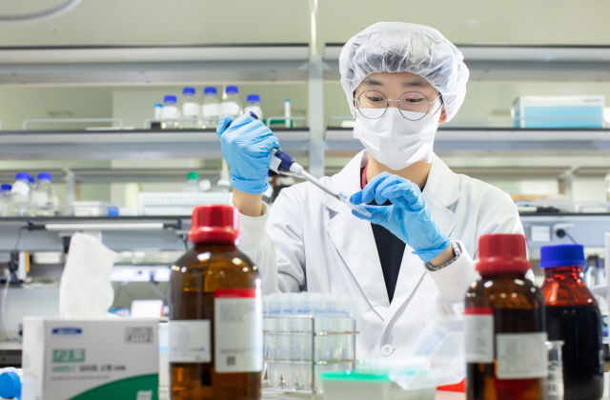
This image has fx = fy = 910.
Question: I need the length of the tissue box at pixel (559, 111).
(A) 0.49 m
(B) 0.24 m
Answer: (B)

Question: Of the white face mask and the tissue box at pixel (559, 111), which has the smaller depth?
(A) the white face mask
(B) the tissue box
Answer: (A)

